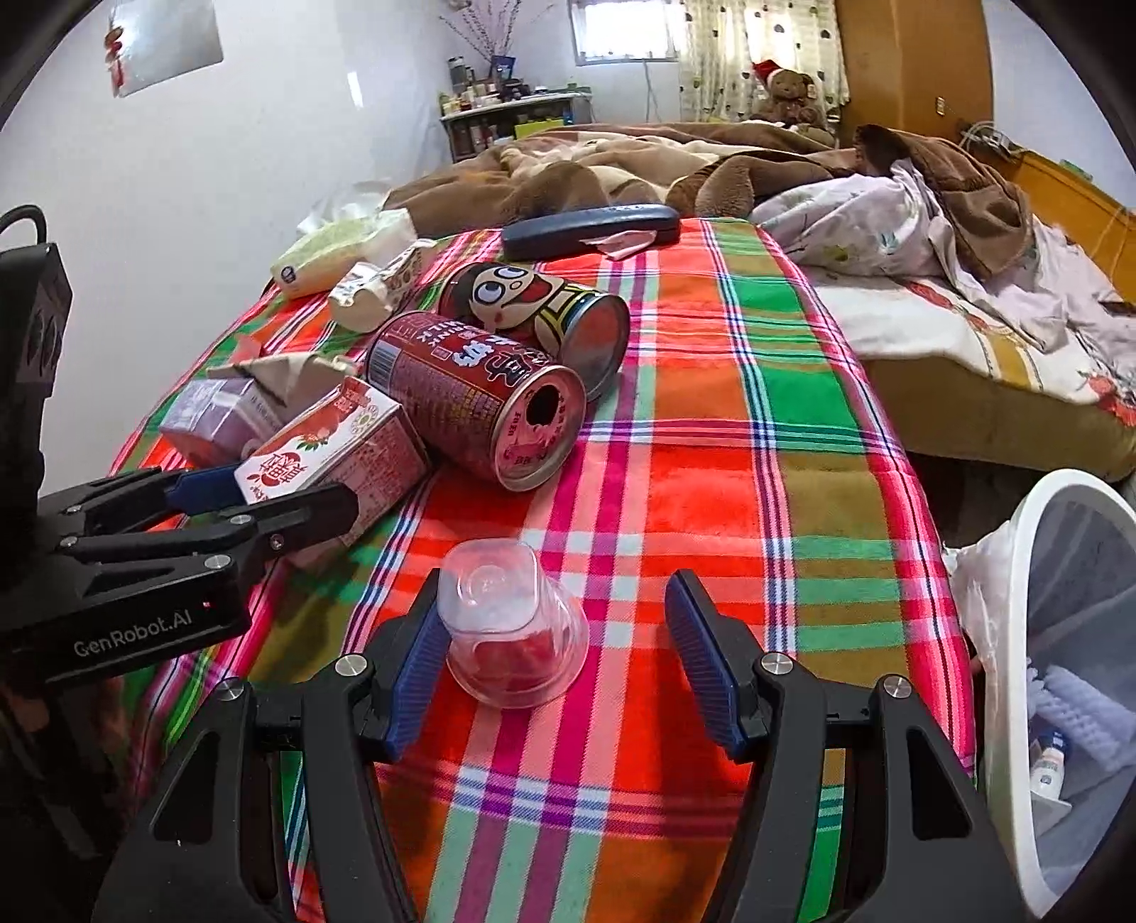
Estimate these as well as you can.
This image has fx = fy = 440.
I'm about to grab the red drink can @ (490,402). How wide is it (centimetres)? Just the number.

4.7

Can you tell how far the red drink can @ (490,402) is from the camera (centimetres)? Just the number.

13.7

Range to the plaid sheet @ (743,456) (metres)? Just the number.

0.159

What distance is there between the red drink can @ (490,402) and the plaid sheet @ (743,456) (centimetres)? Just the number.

9.8

